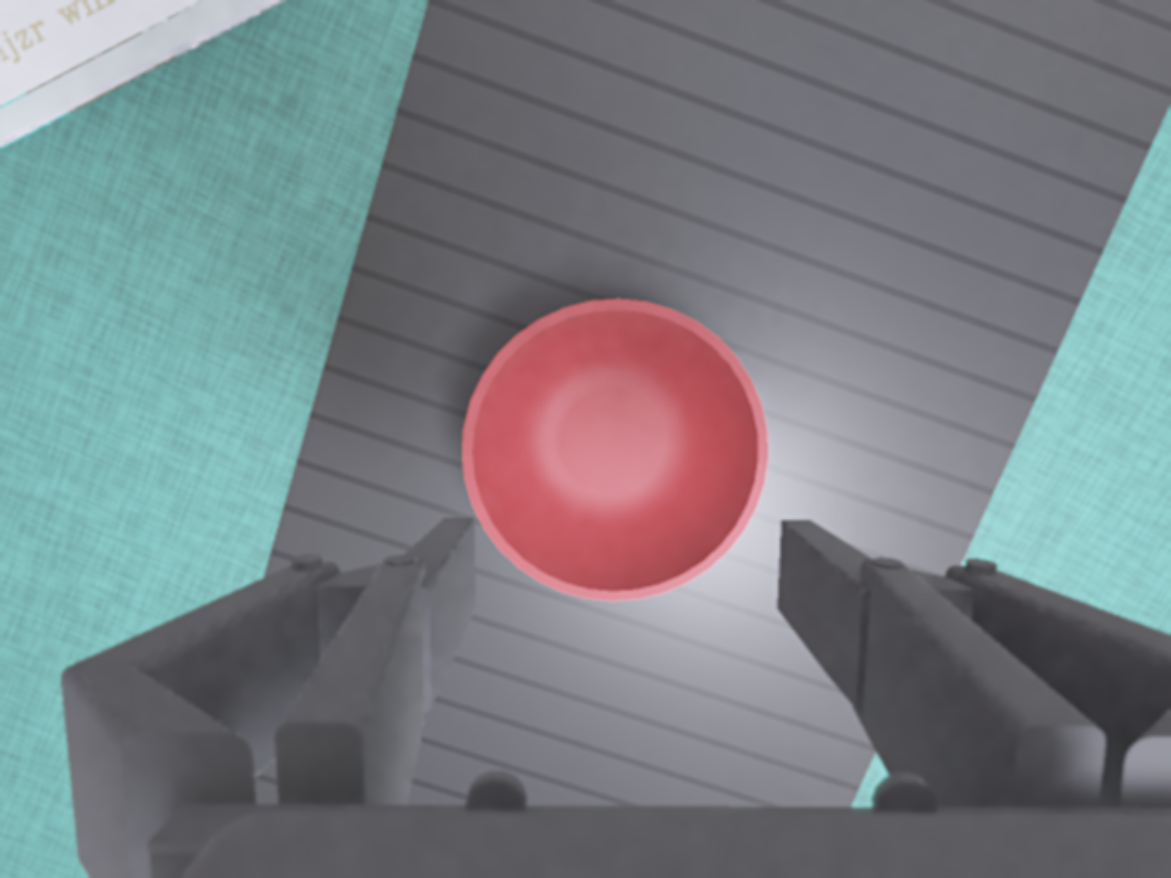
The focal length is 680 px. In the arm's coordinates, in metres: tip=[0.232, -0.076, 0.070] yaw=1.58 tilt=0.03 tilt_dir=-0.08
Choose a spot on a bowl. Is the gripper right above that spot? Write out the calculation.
Bowl: at (615, 450)
Spot straight below the gripper: (611, 478)
Offset right in the picture ≈ 0.001 m
Offset up in the picture ≈ 0.010 m
Picture right, in the arm's axes = (cos(yaw), sin(yaw)) = (cos(1.58), sin(1.58)) = (-0.009, 1.000)
Picture up, in the arm's axes = (-sin(yaw), cos(yaw)) = (-1.000, -0.009)
Move = offset right × picture right + offset up × picture up = 0.001 × (-0.009, 1.000) + 0.010 × (-1.000, -0.009) = (-0.010, 0.001) m
Target = tip + move = (0.232, -0.076) + (-0.010, 0.001) = (0.222, -0.075) m
Distance to move = √((-0.010)² + 0.001²) = 0.010 m
Lined up (within 0.02 m)? 0.010 < 0.02, so yes
